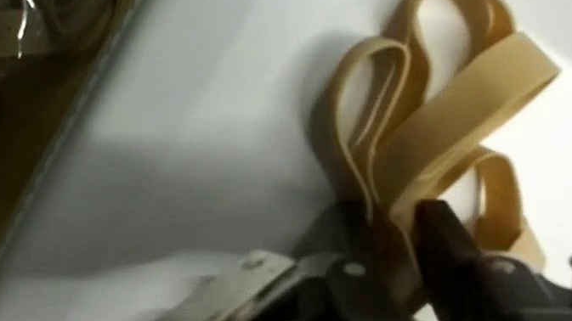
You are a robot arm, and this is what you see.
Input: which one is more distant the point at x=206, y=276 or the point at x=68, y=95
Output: the point at x=68, y=95
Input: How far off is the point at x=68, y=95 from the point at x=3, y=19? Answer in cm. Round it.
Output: 14cm
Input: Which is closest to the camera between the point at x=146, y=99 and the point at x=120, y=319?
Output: the point at x=146, y=99
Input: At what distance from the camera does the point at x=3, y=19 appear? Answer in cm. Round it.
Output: 18cm
